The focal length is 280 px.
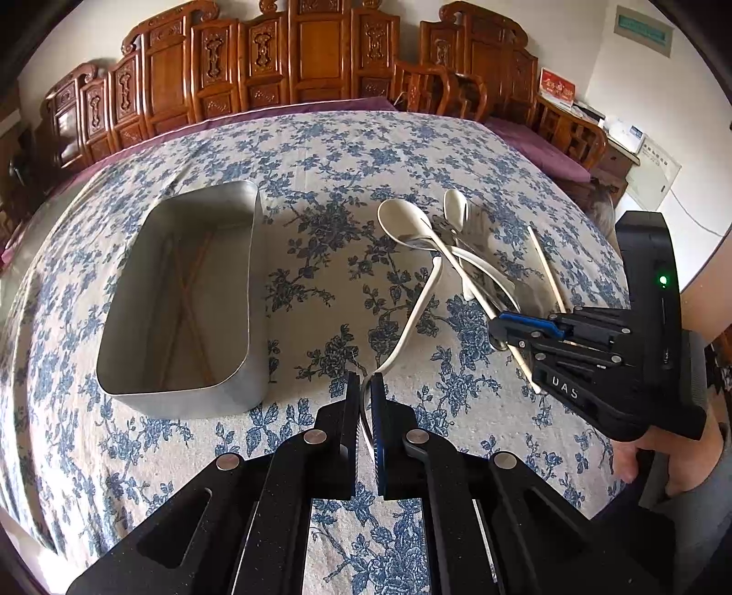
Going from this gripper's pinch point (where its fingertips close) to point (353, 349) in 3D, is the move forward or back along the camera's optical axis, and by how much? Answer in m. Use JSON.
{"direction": "forward", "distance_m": 0.077}

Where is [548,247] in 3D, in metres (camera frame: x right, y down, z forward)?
(0.238, -0.083, 0.303)

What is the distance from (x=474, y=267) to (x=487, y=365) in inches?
3.73

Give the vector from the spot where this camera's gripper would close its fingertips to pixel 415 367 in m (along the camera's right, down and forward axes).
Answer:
(0.037, 0.006, 0.072)

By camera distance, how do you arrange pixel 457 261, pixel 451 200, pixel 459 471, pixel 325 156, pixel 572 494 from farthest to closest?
pixel 325 156
pixel 451 200
pixel 457 261
pixel 572 494
pixel 459 471

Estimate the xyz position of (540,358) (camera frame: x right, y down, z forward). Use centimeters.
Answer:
(10.5, 2.8, 14.4)

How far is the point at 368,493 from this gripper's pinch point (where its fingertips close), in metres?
0.081

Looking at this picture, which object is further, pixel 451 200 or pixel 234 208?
pixel 451 200

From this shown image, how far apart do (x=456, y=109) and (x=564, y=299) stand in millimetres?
878

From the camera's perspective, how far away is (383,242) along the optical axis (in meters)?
0.275

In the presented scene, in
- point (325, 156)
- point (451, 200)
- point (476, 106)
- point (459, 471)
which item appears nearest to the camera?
point (459, 471)

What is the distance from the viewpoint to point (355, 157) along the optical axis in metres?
0.388

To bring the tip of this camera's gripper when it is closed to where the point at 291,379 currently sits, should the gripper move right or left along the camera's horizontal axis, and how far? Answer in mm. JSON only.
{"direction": "left", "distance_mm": 52}

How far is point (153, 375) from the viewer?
0.177m

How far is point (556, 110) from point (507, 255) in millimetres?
1392

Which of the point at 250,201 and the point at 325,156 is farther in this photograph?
the point at 325,156

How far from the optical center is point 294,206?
0.303 metres

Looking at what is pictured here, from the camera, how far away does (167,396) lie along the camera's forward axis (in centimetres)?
12.4

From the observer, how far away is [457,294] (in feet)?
0.801

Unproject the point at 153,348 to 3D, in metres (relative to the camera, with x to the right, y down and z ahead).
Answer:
(-0.182, 0.032, 0.190)

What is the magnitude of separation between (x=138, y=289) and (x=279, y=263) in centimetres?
13.7

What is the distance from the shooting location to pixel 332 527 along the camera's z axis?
0.135m

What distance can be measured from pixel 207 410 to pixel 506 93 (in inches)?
66.91

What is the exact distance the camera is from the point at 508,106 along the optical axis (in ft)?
3.448

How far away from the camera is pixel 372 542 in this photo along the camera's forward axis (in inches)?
5.13

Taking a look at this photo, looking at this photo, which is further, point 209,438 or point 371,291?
point 371,291

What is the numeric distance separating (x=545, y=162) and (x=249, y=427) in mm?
1134
